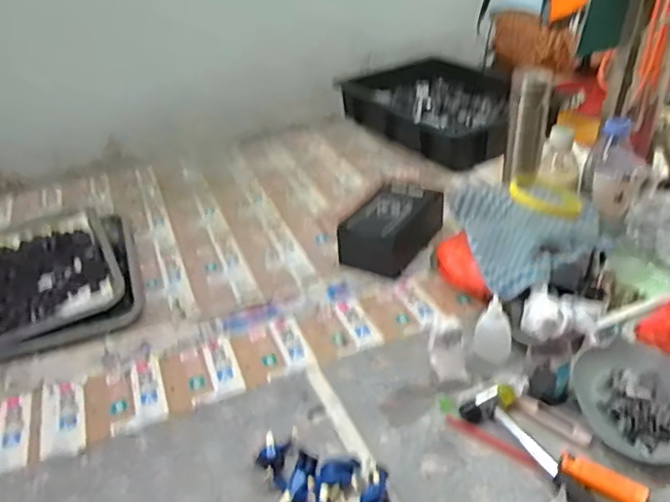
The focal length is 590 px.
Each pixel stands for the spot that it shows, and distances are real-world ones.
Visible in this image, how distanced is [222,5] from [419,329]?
4.557 ft

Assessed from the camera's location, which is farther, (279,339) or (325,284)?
(325,284)

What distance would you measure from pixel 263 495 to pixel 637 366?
0.450 metres

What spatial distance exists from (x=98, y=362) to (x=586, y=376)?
63.3 cm

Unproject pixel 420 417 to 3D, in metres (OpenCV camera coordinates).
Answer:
(0.098, 0.192, 0.667)

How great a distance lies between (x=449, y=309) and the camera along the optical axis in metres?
0.841

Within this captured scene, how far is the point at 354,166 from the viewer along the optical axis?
127.6 cm

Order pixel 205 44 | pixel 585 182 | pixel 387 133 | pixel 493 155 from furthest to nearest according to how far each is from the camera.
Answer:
pixel 205 44, pixel 387 133, pixel 493 155, pixel 585 182

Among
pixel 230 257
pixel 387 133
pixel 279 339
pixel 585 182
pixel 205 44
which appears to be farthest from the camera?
pixel 205 44

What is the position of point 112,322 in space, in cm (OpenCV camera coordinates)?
(-33.0, 10.6, 85.8)

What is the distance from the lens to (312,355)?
2.546ft

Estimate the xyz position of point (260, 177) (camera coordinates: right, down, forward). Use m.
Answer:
(-0.164, -0.161, 1.290)

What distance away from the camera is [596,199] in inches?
34.44

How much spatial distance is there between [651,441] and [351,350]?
1.186 feet

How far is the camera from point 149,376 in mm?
768

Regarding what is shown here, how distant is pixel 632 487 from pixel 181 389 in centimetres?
51.6

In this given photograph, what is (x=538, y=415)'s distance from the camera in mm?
646

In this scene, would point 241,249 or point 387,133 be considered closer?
point 241,249

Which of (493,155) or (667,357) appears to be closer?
(667,357)

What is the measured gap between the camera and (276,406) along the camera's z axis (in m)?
0.694

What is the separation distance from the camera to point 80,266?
97.0 cm

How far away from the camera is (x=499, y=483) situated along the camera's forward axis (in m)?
0.584

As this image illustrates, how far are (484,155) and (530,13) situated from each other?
821mm
